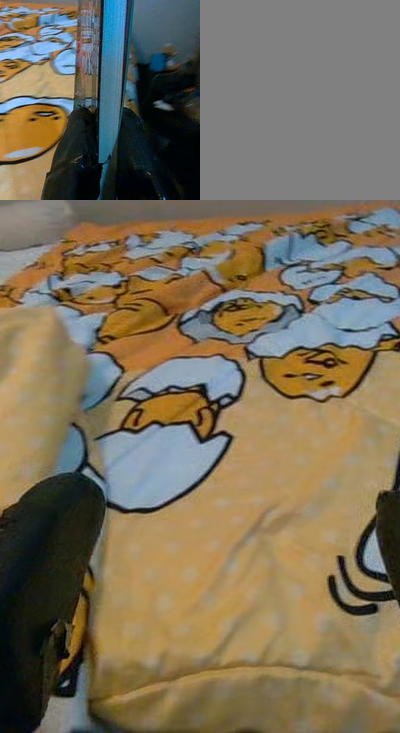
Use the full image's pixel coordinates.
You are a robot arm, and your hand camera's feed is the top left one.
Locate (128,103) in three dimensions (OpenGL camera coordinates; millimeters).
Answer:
(68, -8, -419)

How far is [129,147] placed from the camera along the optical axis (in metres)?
0.062

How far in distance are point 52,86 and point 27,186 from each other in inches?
8.25

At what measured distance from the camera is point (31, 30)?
69.2cm

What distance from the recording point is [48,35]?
64.0 centimetres

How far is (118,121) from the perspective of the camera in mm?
67

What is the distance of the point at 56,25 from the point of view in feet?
2.512

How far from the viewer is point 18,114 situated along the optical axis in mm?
300

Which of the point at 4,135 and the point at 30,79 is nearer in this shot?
the point at 4,135

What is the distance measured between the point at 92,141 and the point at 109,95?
1.9 cm

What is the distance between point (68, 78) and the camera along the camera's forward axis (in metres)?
0.399

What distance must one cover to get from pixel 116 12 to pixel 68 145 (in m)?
0.052

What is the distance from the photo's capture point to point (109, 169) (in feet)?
0.230

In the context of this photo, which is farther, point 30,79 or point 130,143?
point 30,79

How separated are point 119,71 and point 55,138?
23.3 centimetres

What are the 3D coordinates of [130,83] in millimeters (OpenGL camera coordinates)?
(86, 48, -490)

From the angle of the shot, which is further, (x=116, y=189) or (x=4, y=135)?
(x=4, y=135)

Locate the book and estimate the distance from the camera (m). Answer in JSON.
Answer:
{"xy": [112, 62], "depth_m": 0.064}
